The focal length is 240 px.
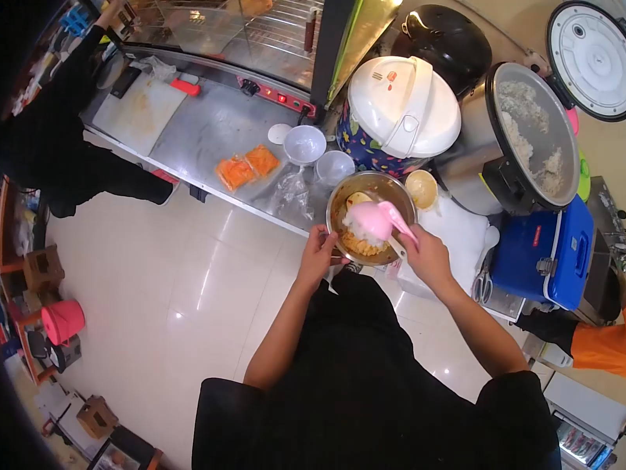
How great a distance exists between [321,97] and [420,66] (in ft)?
0.722

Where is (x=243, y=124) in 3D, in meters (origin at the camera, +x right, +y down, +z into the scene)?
(-0.199, -0.298, 0.594)

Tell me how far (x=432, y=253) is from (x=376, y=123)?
10.33 inches

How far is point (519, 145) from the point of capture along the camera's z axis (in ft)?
1.544

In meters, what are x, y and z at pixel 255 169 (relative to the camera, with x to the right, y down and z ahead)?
(-0.146, -0.161, 0.573)

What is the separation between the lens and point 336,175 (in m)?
0.537

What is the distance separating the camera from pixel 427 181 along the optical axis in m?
0.579

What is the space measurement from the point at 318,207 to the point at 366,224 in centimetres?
15.4

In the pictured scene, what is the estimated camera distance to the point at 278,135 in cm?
58.3

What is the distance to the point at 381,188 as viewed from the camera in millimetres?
562

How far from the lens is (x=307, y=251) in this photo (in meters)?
0.486

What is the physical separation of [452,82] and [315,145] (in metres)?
0.408

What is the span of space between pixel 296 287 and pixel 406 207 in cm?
31.8

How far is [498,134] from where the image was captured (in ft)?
1.048

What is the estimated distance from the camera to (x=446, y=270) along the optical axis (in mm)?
393

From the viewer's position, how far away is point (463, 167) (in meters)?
0.512

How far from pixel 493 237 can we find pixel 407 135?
1.661ft

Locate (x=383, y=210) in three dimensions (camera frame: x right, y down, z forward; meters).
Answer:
(0.141, -0.050, 0.471)
